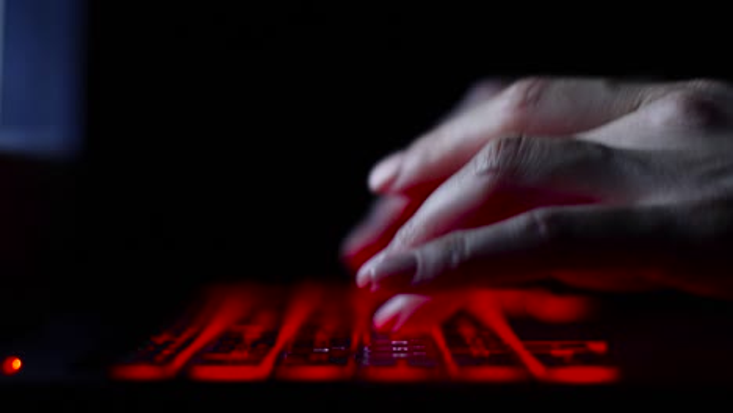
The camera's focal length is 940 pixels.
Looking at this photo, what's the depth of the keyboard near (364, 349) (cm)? approx. 20.7 centimeters
